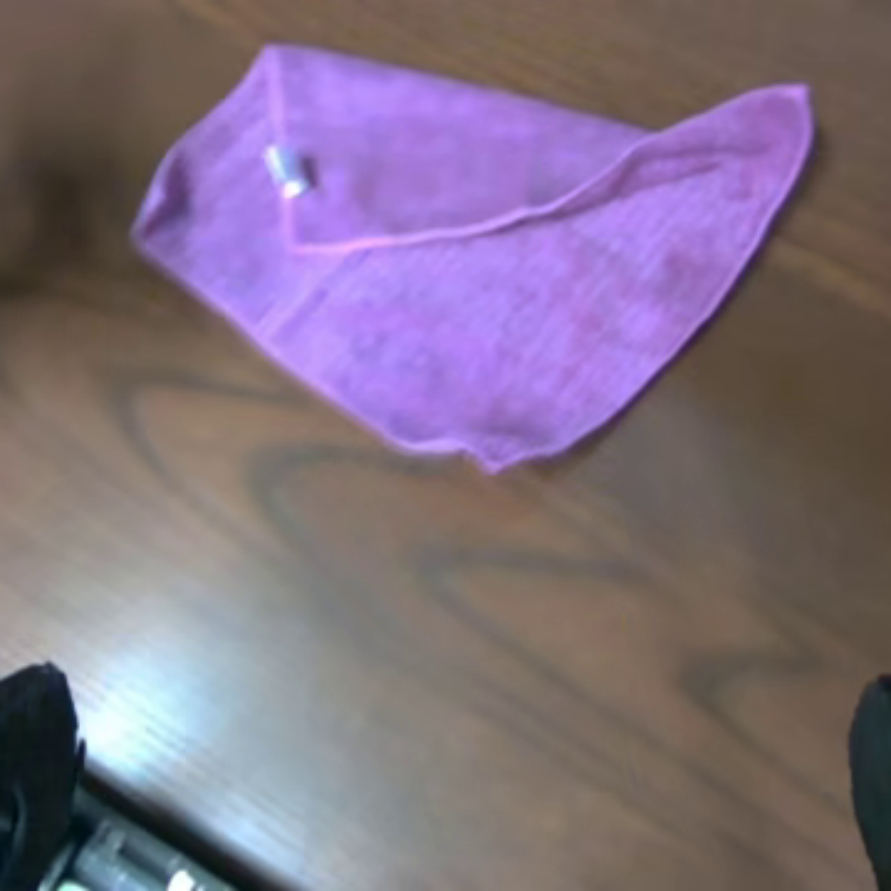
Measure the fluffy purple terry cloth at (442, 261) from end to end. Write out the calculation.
Real size: about 33.1 cm
Edge pixels: (133, 237), (731, 285)
Size in the image = sqrt((731 - 133)^2 + (285 - 237)^2) = 600 px
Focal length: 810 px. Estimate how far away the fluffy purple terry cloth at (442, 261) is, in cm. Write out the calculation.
Distance = focal length * real size / size in the image = 810 * 33.1 / 600 = 44.7 cm
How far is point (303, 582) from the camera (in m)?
0.396
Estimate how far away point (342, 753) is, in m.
0.372
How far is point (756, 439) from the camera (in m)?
0.402
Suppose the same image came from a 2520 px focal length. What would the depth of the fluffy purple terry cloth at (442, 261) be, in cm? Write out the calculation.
Distance = focal length * real size / size in the image = 2520 * 33.1 / 600 = 139.0 cm
